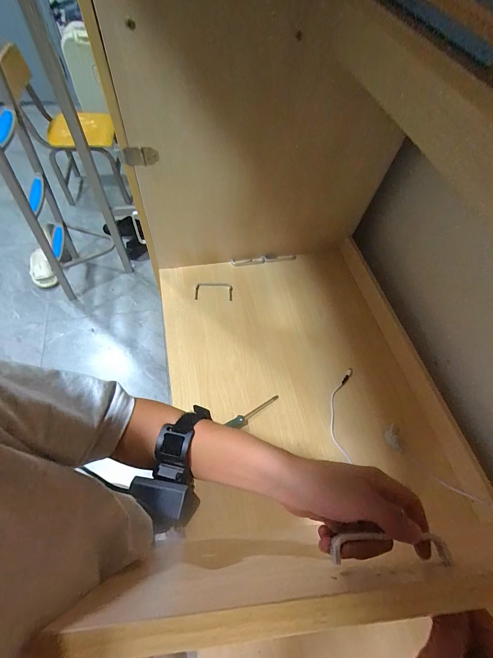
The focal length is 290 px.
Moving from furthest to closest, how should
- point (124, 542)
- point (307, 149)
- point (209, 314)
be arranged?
point (209, 314) > point (307, 149) > point (124, 542)

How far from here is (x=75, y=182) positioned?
213.4cm

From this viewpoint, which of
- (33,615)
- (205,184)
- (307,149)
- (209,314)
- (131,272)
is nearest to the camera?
(33,615)

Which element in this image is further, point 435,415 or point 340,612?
point 435,415

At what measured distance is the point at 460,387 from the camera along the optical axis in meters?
0.68

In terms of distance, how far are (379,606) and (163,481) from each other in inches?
7.93

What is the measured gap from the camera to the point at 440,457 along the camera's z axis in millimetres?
618

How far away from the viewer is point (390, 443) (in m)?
0.63

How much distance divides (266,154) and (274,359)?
1.483ft

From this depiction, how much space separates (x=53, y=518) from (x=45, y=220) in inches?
74.98

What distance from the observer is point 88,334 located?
1.51 meters

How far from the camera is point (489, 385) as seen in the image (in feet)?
2.10

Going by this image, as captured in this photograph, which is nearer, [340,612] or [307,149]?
[340,612]

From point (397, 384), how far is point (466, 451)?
0.19 metres

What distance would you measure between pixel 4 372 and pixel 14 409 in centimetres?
4.5

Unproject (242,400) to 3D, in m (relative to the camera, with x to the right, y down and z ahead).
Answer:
(-0.009, 0.168, 0.671)

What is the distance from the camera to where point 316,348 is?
0.75 meters

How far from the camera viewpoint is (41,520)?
208 mm

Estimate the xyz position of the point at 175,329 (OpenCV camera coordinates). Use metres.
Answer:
(-0.182, 0.002, 0.739)

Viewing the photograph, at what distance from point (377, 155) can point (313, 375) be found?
54.2 centimetres

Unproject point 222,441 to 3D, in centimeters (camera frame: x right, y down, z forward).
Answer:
(-2.4, 11.4, 28.9)

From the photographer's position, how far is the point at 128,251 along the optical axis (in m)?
1.76

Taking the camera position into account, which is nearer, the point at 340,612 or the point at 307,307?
the point at 340,612
